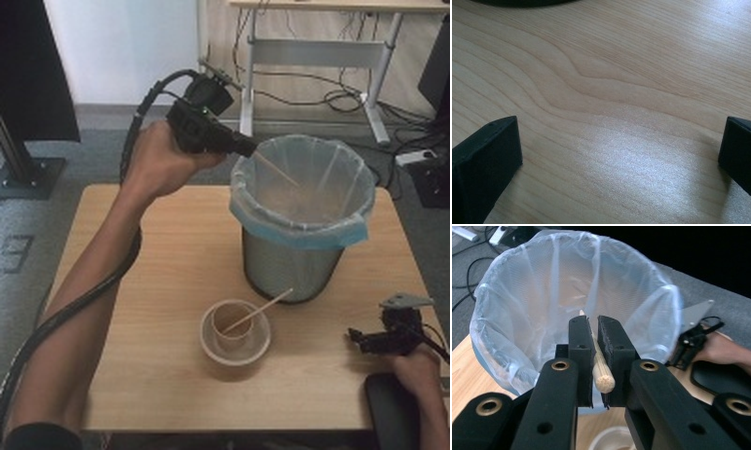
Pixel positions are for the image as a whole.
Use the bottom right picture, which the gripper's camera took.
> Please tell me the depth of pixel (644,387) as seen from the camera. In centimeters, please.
6.8 centimeters
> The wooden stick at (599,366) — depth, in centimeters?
9.0 centimeters
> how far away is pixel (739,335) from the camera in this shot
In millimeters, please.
1429 millimeters
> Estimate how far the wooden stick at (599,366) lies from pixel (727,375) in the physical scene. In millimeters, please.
508 millimeters
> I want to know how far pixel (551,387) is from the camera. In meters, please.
0.063 meters
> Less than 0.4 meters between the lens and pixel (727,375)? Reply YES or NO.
NO
